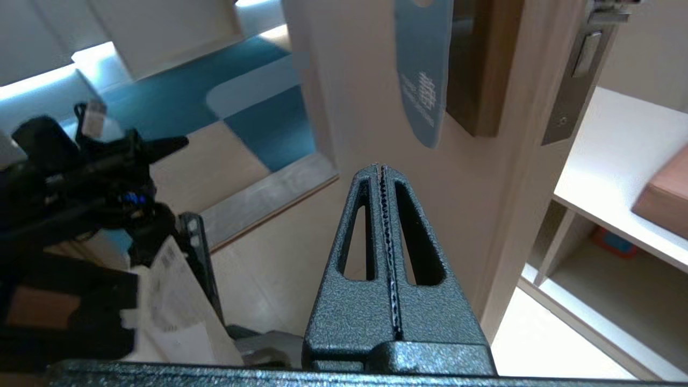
Where along the depth axis is the spot at pixel (343, 168), counting from the camera? Use feet. A rough figure will do. Return JSON.
=> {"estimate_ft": 4}
How far into the scene is the spot at pixel (487, 126), counting from the camera? Use feet. A rough figure will do. Return JSON.
=> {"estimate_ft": 1}
Say how much deeper the spot at pixel (221, 287) sits than the spot at pixel (199, 271). Use feet. A rough figure will do. Return JSON.
=> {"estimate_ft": 2}
What distance separates the spot at pixel (497, 141) from the camera? Use feet. A rough figure will do. Return JSON.
=> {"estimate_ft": 1}
